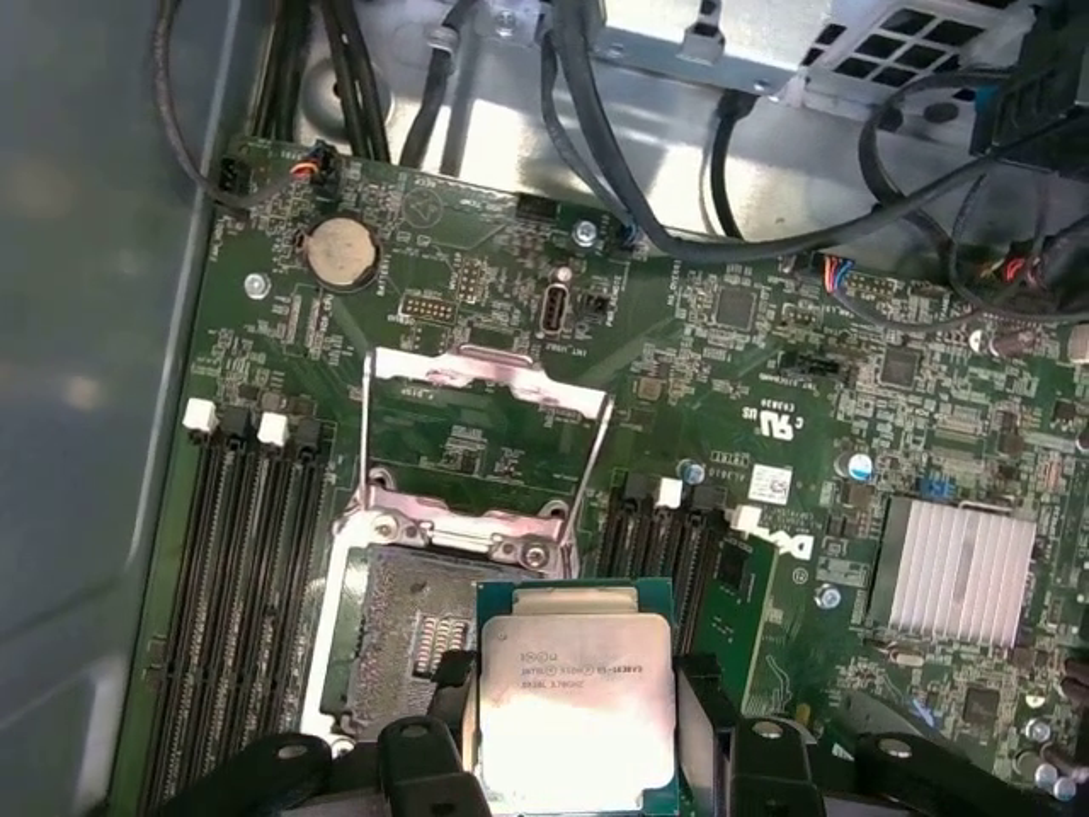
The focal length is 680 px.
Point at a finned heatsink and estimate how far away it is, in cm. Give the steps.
Position in the image: (950, 577)
Opposite edges: (878, 560), (1025, 587)
Span in the image = √((1025 - 878)² + (587 - 560)²) = 149 px
Actual span ≈ 4.9 cm
Distance from the camera = focal length × actual span / span in the image = 680 × 4.9 / 149 = 22.4 cm
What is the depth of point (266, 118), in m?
0.213
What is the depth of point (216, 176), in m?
0.197
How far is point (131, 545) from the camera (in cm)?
19.3
